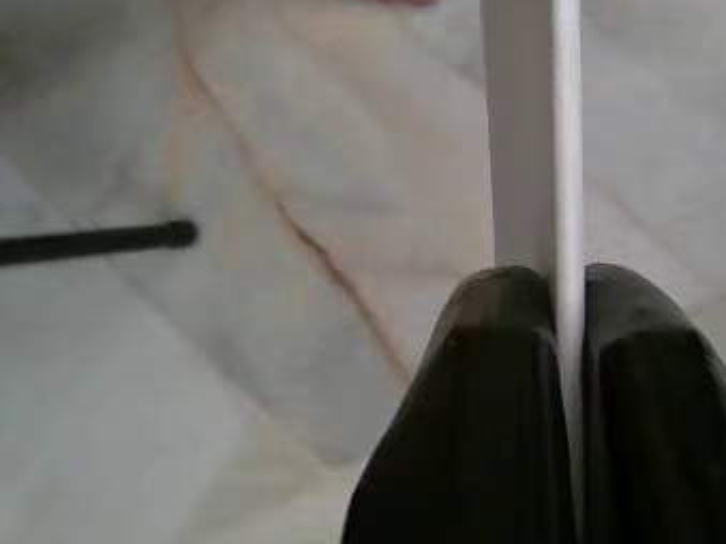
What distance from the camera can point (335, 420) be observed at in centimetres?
75.3

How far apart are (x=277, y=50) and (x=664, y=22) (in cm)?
32.5

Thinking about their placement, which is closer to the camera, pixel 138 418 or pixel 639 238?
pixel 639 238

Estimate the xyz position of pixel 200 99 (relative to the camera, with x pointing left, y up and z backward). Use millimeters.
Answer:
(141, 153, -795)

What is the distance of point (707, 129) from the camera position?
62.3cm

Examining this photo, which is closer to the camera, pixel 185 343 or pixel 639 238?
pixel 639 238

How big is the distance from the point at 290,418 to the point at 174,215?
0.209 metres

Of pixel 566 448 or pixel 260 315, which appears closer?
pixel 566 448

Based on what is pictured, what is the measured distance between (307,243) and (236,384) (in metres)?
0.142

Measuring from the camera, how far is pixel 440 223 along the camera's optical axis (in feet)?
2.314

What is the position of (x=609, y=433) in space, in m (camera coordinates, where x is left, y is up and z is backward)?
(-0.019, -0.012, -0.066)

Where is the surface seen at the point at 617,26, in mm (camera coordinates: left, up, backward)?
(-194, 188, -644)

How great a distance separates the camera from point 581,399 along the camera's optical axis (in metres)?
0.075

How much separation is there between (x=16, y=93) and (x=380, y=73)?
0.388m

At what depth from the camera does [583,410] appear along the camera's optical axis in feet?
0.244

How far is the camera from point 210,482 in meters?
0.813

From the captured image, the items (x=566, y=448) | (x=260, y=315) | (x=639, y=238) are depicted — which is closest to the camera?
(x=566, y=448)

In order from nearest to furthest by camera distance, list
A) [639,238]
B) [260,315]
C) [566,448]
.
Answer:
[566,448]
[639,238]
[260,315]

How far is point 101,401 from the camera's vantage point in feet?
2.829

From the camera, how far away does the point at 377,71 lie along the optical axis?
0.721 m

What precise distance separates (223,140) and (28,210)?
230 millimetres

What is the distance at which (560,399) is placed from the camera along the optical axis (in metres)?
0.069

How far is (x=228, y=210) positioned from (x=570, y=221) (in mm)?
724
